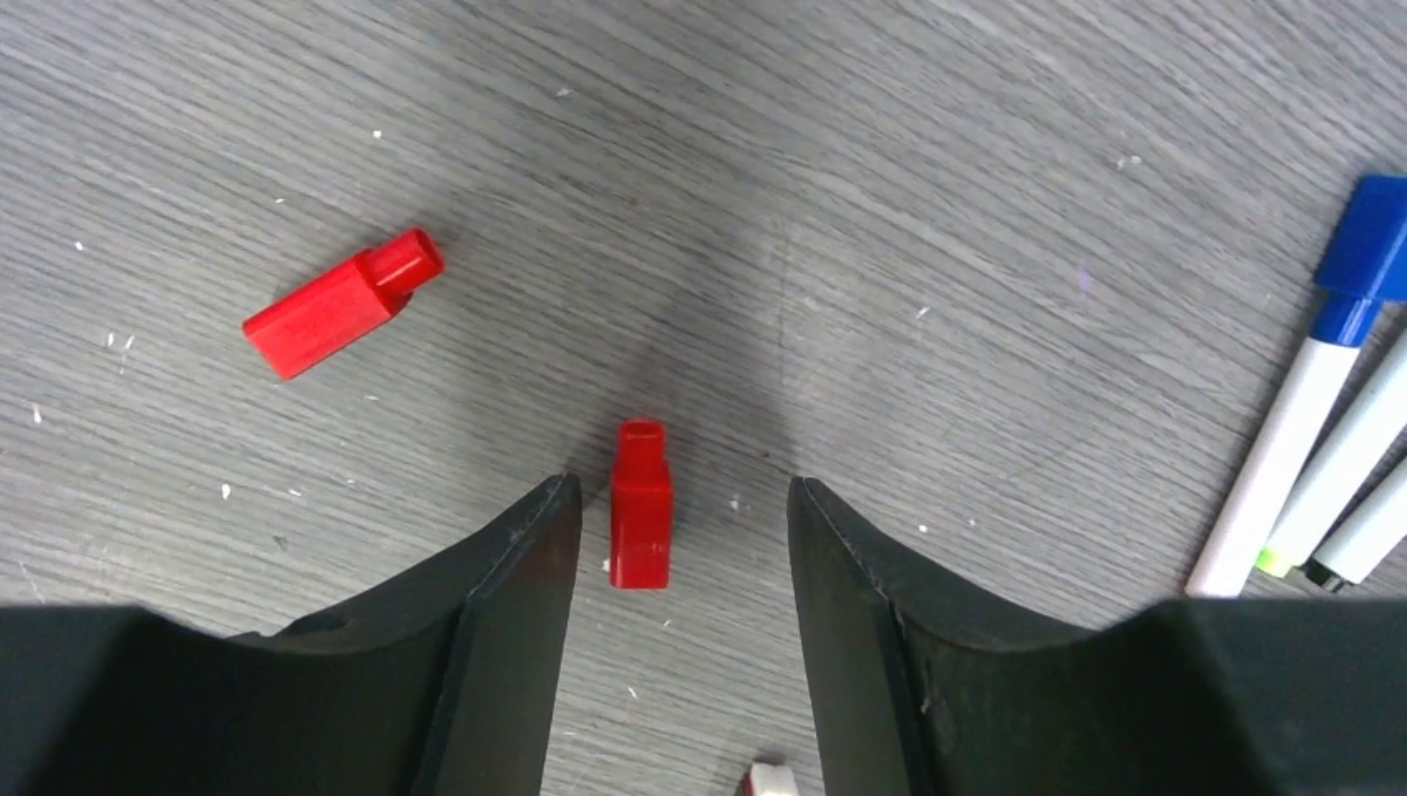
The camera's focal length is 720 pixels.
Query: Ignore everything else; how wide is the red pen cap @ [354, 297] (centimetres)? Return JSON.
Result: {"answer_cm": 1.1}
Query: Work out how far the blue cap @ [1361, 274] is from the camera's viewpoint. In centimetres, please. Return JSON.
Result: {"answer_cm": 14.1}
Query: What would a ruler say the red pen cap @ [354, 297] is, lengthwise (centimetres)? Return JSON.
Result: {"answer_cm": 3.4}
